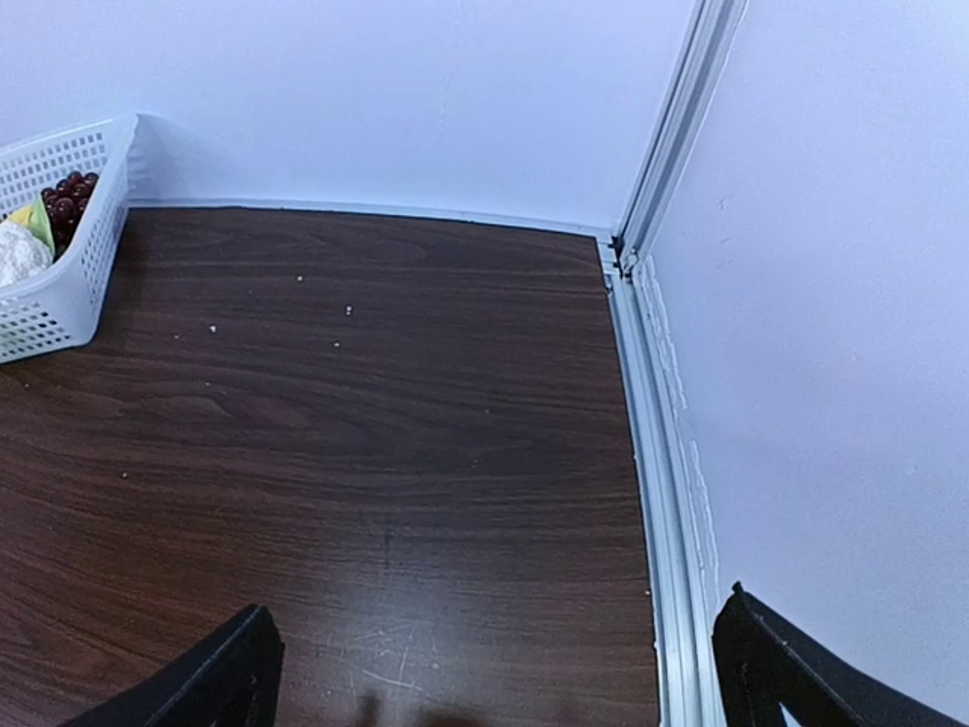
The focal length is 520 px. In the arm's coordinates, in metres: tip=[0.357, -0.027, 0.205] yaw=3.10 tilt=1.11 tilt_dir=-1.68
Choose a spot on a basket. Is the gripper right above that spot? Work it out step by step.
Basket: at (52, 309)
Where the gripper would land: (452, 688)
Offset right in the image: about -0.311 m
Offset up in the image: about 0.193 m
Image right, in the arm's axes = (cos(yaw), sin(yaw)) = (cos(3.10), sin(3.10)) = (-0.999, 0.042)
Image up, in the arm's axes = (-sin(yaw), cos(yaw)) = (-0.042, -0.999)
Move = offset right * image right + offset up * image up = -0.311 * (-0.999, 0.042) + 0.193 * (-0.042, -0.999) = (0.303, -0.206) m
New position = tip + move = (0.357, -0.027) + (0.303, -0.206) = (0.660, -0.233) m
Length of the move = sqrt(0.303^2 + (-0.206)^2) = 0.366 m
Lined up (within 0.02 m)? 0.366 >= 0.02, so no
